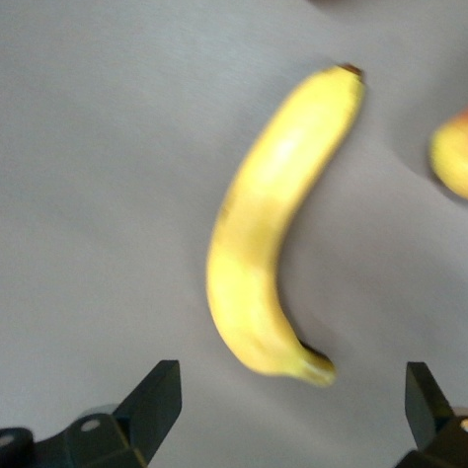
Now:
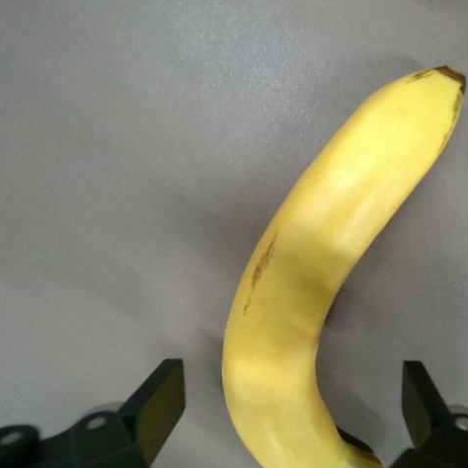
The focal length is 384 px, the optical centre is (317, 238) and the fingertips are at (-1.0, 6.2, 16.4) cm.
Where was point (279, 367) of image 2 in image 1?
[245, 280]
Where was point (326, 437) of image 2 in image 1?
[286, 340]
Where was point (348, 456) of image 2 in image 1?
[305, 356]
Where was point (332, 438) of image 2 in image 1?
[291, 342]
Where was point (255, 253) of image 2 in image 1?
[223, 203]
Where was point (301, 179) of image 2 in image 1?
[250, 152]
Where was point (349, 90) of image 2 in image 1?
[287, 84]
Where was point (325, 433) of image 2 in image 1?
[285, 337]
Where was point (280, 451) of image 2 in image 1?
[253, 349]
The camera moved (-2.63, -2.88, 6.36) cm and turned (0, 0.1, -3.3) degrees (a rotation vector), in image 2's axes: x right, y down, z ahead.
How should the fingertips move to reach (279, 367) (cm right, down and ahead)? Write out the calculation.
Same point in image 1: (245, 280)
Lens distortion: small
With the camera's turn undone = (245, 280) rotated by (0, -0.1, 3.3) degrees = (242, 276)
Disparity in y = 276 - 367 = -91 px
Pixels from centre = 276 - 238 = 38 px
Depth = (focal length × move down - pixels from centre × move ahead) / disparity = (384 × (-2.88) - 38 × 6.36) / (-91) = (-1105.92 - 241.68) / (-91) = -1347.6 / (-91) = 14.8 cm
Right of the camera = (x - centre x) × depth / focal length = (279 - 317) × 14.8 / 384 = -1.5 cm
Down from the camera = (y - centre y) × depth / focal length = (367 - 238) × 14.8 / 384 = 5.0 cm
Offset = (right, down, depth) - fingertips = (-1.5, 5.0, 14.8) - (-1.0, 6.2, 16.4) = (-0.5, -1.2, -1.6) cm
Between the fingers? maybe
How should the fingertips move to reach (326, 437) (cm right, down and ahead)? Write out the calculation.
Same point in image 1: (286, 340)
Lens distortion: small
With the camera's turn undone = (286, 340) rotated by (0, -0.1, 3.3) degrees = (280, 338)
Disparity in y = 338 - 437 = -99 px
Pixels from centre = 338 - 238 = 100 px
Depth = (focal length × move down - pixels from centre × move ahead) / disparity = (384 × (-2.88) - 100 × 6.36) / (-99) = (-1105.92 - 636) / (-99) = -1741.92 / (-99) = 17.6 cm
Right of the camera = (x - centre x) × depth / focal length = (326 - 317) × 17.6 / 384 = 0.4 cm
Down from the camera = (y - centre y) × depth / focal length = (437 - 238) × 17.6 / 384 = 9.1 cm
Offset = (right, down, depth) - fingertips = (0.4, 9.1, 17.6) - (-1.0, 6.2, 16.4) = (1.4, 2.9, 1.2) cm
Between the fingers? no
